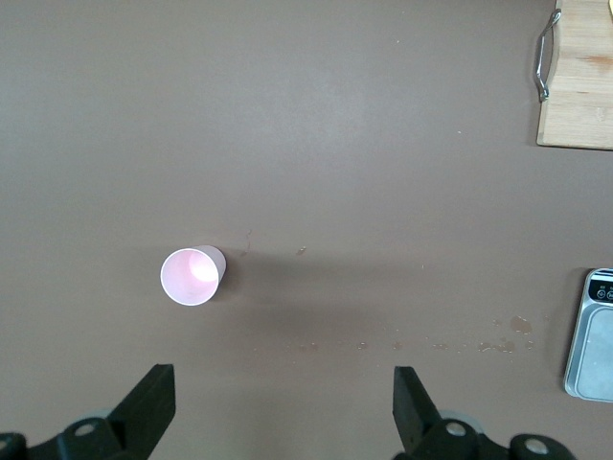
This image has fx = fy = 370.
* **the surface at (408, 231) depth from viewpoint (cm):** 55.3
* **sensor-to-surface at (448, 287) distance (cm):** 56.5
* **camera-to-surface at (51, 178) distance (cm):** 55.0
